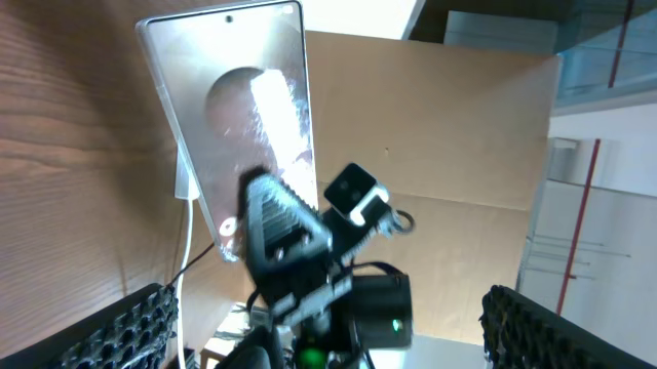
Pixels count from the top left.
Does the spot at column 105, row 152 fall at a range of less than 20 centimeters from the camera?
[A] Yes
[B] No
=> [B] No
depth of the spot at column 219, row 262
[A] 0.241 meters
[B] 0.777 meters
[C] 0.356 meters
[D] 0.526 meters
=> [B] 0.777 meters
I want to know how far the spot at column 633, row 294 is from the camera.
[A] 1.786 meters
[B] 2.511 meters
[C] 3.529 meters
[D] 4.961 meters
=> [B] 2.511 meters
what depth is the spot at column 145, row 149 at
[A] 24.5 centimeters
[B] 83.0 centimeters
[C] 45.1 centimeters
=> [C] 45.1 centimeters
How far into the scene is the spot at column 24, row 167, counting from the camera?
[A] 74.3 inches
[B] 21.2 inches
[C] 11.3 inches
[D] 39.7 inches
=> [C] 11.3 inches
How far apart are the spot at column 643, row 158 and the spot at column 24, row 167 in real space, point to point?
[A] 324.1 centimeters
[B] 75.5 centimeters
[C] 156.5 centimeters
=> [A] 324.1 centimeters
